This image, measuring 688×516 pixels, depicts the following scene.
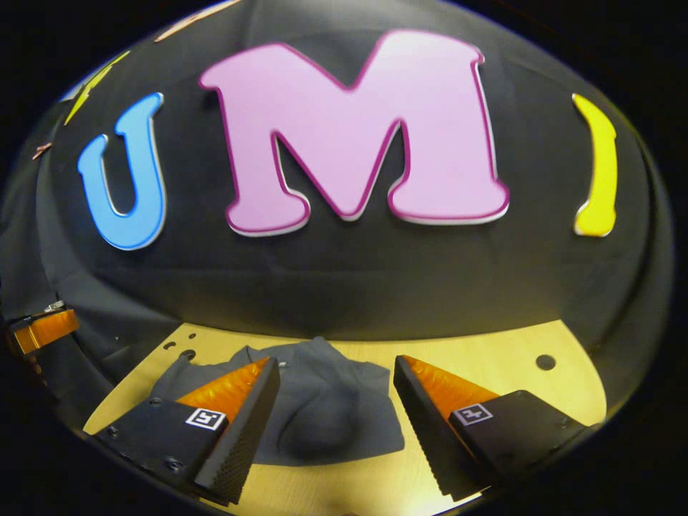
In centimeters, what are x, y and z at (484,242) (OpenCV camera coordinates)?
(19.5, -2.5, 27.6)

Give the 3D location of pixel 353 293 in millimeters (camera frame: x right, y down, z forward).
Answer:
(16, 64, 360)

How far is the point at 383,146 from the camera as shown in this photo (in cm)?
22.0

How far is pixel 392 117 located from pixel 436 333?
0.438 metres

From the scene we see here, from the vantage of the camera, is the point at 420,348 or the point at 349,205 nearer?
the point at 349,205

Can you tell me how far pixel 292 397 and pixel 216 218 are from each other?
1.170 ft

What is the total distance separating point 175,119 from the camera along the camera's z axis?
7.66 inches

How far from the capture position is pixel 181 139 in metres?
0.214

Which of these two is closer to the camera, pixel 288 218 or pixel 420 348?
pixel 288 218

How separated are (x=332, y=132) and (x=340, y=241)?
0.153 metres

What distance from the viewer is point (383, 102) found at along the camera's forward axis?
191 mm

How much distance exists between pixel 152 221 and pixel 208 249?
123 millimetres

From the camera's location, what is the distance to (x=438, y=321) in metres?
0.397

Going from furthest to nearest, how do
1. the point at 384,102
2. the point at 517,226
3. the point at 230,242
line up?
the point at 230,242 → the point at 517,226 → the point at 384,102

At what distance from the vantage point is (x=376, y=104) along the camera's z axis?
0.635ft

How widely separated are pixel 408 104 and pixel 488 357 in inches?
19.63

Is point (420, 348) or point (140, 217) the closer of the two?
point (140, 217)

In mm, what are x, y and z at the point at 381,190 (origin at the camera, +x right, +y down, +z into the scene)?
(43, -87, 251)

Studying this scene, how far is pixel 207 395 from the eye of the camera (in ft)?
0.265

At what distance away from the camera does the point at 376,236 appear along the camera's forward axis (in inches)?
11.34

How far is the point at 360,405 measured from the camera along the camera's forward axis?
28.2cm

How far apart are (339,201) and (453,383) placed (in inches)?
9.17

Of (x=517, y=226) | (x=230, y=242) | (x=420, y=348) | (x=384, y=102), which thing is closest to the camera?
(x=384, y=102)
